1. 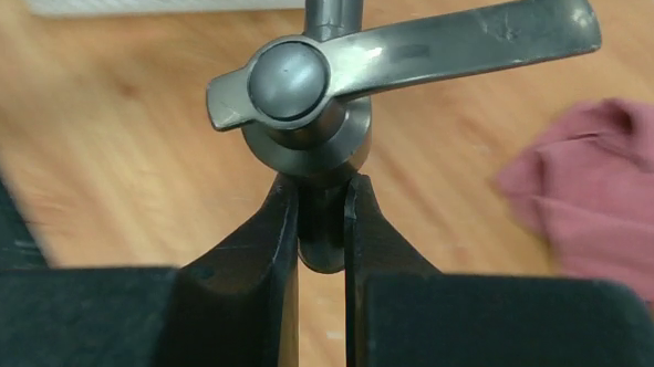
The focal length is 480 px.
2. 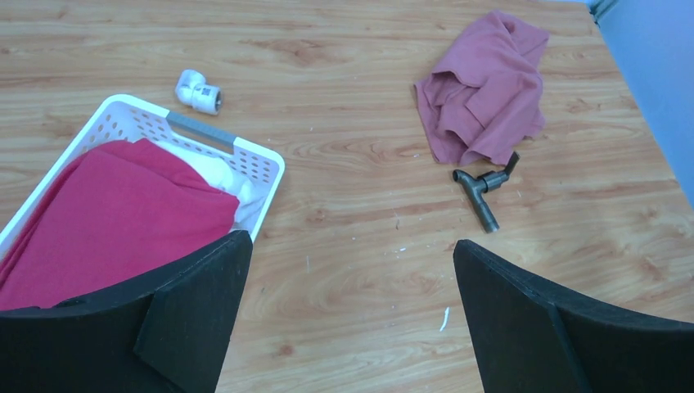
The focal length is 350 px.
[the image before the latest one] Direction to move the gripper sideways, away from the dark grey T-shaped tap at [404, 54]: left.
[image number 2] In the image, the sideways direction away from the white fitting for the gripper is right.
